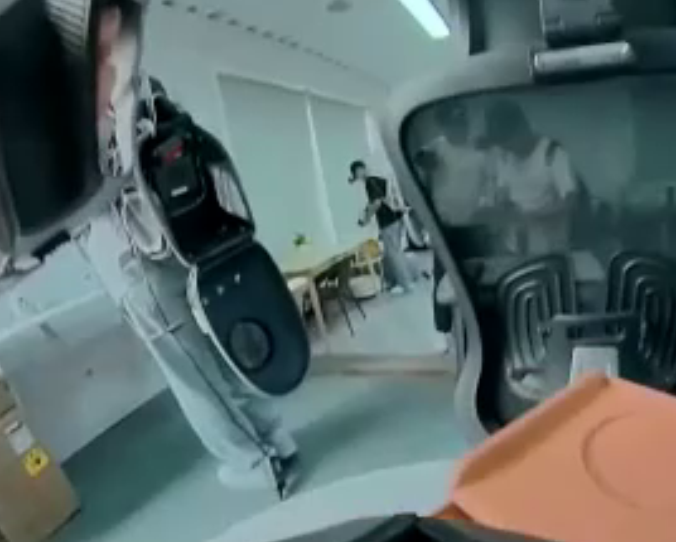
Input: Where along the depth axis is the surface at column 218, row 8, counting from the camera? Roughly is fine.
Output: roughly 2.9 meters
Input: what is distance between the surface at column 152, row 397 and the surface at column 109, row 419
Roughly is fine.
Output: roughly 0.3 meters
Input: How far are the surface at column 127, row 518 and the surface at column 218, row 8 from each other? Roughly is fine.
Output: roughly 3.5 meters
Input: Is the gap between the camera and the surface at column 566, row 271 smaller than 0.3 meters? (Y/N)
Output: N
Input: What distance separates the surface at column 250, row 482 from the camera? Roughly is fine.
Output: roughly 1.5 meters
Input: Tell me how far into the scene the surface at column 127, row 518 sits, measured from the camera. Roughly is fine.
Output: roughly 1.4 meters
